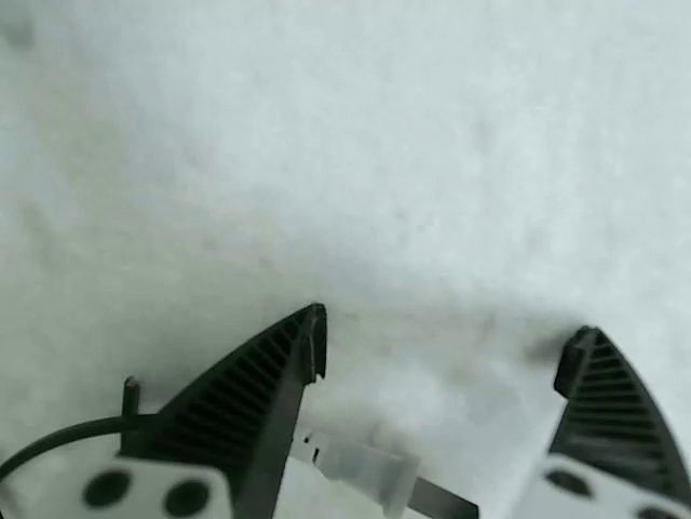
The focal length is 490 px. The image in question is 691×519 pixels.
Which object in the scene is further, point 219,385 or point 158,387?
point 158,387

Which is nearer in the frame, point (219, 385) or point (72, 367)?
point (219, 385)

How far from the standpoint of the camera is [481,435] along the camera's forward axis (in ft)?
0.418

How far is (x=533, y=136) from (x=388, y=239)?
0.040 m

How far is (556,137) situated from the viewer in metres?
0.109

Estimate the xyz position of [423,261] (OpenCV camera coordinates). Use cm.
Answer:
(1.7, 0.0, 11.7)

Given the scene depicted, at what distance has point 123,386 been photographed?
0.128 metres

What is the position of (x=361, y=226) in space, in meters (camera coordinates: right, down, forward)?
(0.002, -0.008, 0.116)

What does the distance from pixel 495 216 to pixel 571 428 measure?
0.158ft

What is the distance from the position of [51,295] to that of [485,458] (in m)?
0.121

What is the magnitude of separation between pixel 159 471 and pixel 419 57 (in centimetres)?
9.4

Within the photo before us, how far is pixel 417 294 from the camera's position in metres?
0.119

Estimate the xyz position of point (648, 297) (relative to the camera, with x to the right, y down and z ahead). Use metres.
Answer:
(0.070, 0.009, 0.116)

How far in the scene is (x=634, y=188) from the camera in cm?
11.0

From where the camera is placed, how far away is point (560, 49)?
10.4 cm

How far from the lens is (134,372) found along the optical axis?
0.426 feet

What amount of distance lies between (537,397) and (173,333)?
3.72 inches

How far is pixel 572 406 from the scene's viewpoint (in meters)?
0.094

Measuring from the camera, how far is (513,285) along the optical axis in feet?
0.385

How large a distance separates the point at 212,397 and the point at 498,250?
0.071 metres
